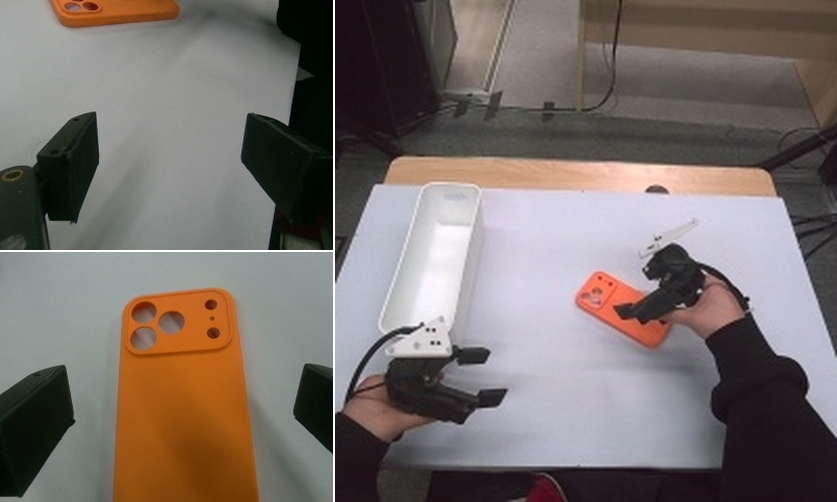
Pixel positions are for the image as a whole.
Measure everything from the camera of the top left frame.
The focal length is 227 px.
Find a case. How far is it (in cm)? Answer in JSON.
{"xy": [114, 10], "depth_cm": 25.2}
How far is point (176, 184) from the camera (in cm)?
16.7
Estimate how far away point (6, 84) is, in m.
0.180
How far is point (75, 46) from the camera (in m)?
0.223
